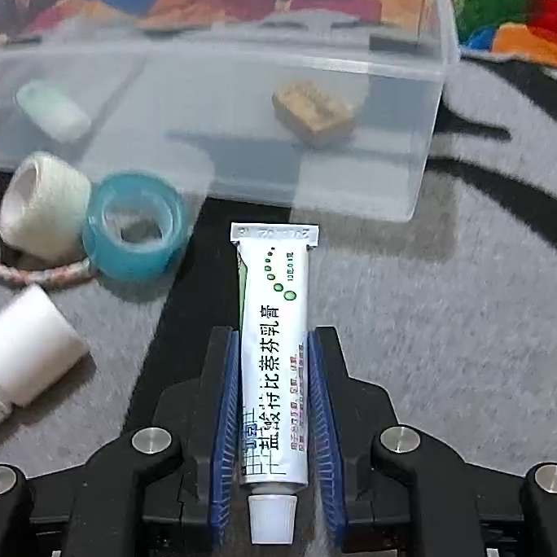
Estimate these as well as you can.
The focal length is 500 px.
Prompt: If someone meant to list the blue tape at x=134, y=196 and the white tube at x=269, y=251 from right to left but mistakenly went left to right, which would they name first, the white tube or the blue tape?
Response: The blue tape.

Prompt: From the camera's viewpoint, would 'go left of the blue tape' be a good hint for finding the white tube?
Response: No.

